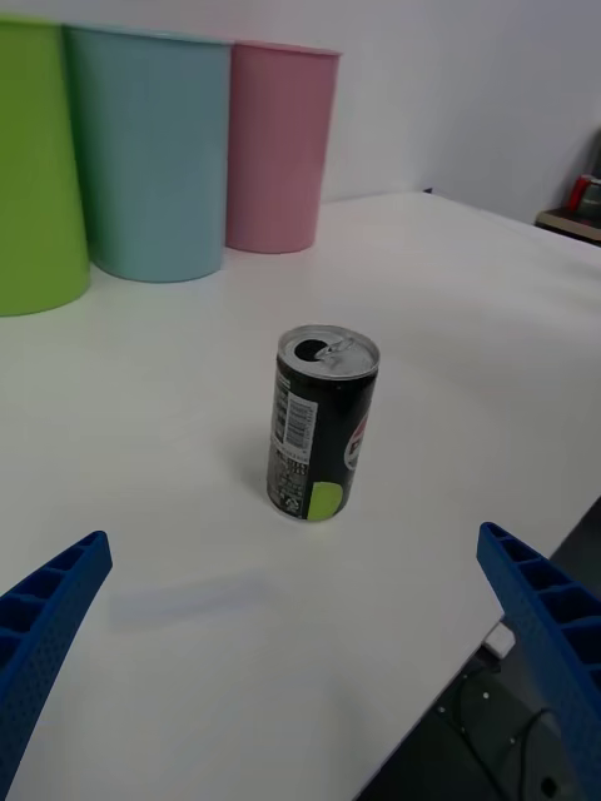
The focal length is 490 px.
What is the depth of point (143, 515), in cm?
28.0
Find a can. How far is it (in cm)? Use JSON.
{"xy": [323, 423], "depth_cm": 24.5}
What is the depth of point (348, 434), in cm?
25.4
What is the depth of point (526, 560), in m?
0.13
